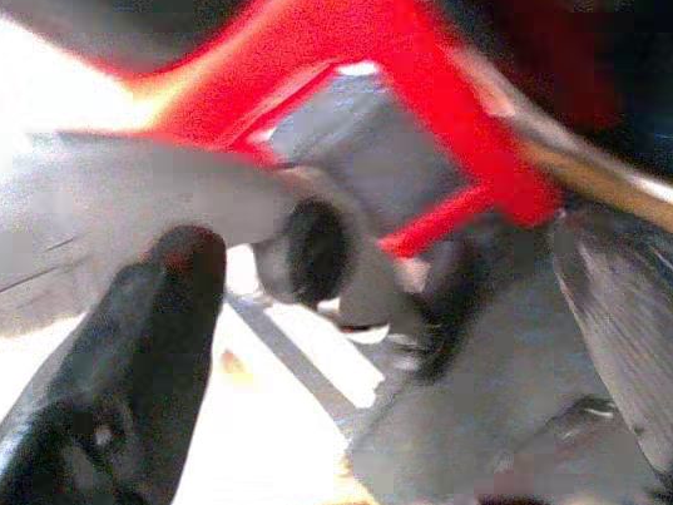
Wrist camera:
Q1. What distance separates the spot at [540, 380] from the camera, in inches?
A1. around 23.4 inches

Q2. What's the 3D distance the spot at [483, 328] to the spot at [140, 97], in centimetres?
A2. around 47.7 centimetres

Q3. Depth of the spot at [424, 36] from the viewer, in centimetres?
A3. around 37.9 centimetres

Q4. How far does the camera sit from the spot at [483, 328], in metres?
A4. around 0.642 metres

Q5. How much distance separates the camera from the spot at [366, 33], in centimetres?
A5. around 36.0 centimetres

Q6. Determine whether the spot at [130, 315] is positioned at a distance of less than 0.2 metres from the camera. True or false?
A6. true

